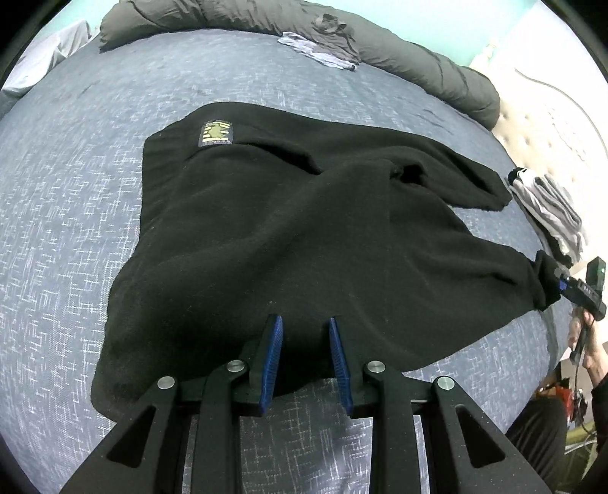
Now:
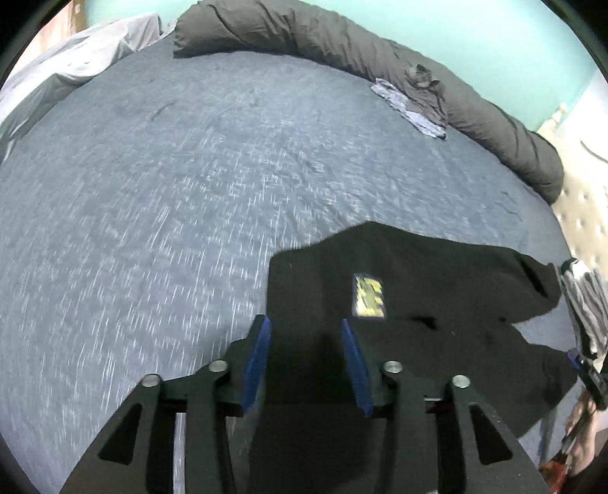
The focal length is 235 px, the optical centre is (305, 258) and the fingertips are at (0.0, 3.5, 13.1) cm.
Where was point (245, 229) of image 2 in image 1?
[138, 135]
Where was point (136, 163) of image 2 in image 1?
[66, 124]
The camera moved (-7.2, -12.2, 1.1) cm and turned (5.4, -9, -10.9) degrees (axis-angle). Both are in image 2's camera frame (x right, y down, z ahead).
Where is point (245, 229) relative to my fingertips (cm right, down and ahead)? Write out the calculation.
Same point in image 1: (138, 135)
Lens distortion: too large to triangulate
Estimated depth ≈ 21.5 cm
Right of the camera = (x - centre x) * depth / focal length = (245 - 305) * 21.5 / 235 = -5.5 cm
Down from the camera = (y - centre y) * depth / focal length = (229 - 258) * 21.5 / 235 = -2.7 cm
Offset = (right, down, depth) - fingertips = (-5.5, -2.7, 21.5) - (0.0, 3.5, 13.1) = (-5.5, -6.2, 8.4) cm
Between the fingers? no
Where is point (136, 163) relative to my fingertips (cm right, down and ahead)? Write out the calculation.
Same point in image 1: (66, 124)
Lens distortion: too large to triangulate
Estimated depth ≈ 21.2 cm
Right of the camera ≈ -20.3 cm
Down from the camera ≈ -11.5 cm
Offset = (right, down, depth) - fingertips = (-20.3, -11.5, 21.2) - (0.0, 3.5, 13.1) = (-20.3, -15.0, 8.1) cm
Between the fingers? no
